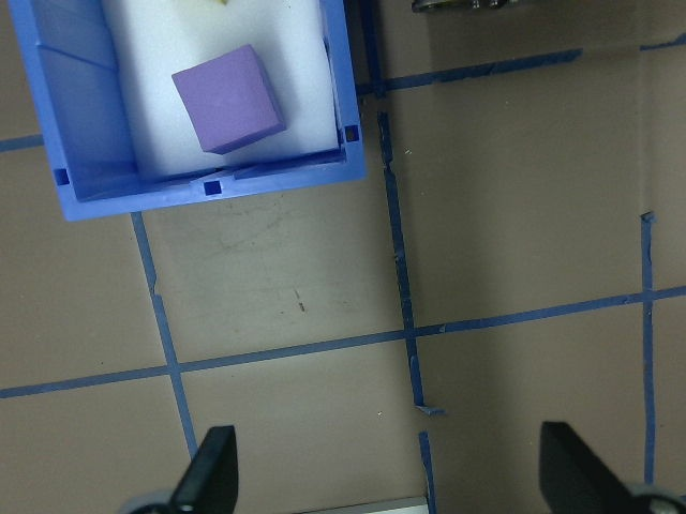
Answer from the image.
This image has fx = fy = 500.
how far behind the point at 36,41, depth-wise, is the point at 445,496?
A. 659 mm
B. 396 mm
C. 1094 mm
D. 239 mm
D.
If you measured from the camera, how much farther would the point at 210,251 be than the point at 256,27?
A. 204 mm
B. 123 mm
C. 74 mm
C.
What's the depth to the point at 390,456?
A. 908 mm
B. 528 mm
B.
